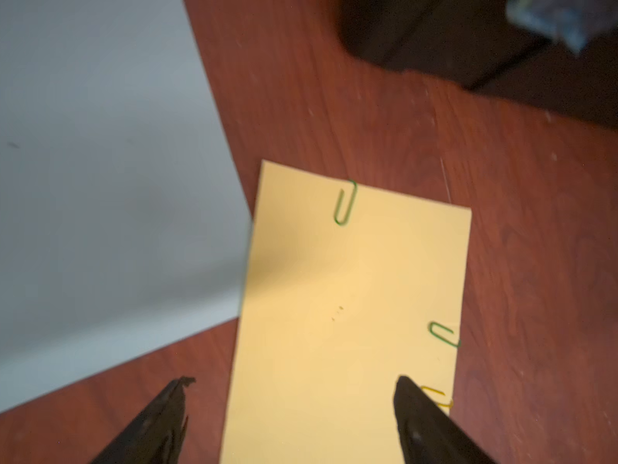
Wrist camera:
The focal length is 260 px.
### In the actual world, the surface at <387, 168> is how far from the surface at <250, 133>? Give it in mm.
93 mm

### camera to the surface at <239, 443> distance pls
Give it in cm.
14.6 cm

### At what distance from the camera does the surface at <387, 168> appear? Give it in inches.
7.1 in

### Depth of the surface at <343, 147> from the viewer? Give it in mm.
172 mm

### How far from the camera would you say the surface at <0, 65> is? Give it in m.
0.124 m

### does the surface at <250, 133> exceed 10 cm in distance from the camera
yes

